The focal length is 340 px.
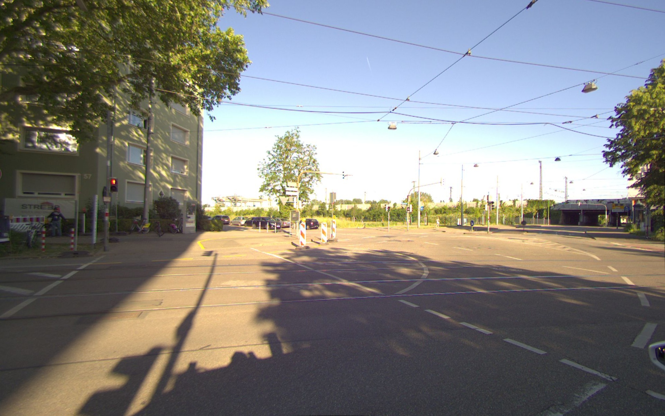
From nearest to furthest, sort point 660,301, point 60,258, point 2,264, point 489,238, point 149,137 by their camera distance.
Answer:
point 660,301 < point 2,264 < point 60,258 < point 489,238 < point 149,137

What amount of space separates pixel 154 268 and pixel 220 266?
5.46 feet

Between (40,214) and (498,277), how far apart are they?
76.4ft

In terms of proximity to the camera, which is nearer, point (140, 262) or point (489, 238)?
point (140, 262)

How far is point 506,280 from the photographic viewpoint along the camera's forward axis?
821cm

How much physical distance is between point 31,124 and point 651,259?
3348 centimetres

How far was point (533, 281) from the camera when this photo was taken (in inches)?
316

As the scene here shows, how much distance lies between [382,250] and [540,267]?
222 inches

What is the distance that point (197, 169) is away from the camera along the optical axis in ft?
120

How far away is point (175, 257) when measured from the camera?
37.8 ft

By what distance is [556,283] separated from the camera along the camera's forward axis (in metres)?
7.92

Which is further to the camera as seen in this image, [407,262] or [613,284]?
[407,262]

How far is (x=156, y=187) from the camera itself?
29901mm

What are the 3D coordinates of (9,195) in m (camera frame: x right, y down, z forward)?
(-20.55, -0.93, 21.56)

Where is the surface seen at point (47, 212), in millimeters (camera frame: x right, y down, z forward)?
(-18243, 104, 21671)

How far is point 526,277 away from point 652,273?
13.2ft

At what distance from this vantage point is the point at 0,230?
11.9 meters

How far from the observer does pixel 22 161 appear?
2181cm

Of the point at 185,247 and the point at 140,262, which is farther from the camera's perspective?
the point at 185,247

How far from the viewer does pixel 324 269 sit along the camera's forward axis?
9464 mm

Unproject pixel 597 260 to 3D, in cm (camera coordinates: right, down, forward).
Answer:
(950, 174, 1233)

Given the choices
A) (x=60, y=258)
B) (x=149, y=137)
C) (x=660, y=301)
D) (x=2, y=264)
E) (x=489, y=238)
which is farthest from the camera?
(x=149, y=137)

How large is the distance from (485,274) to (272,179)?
55451mm
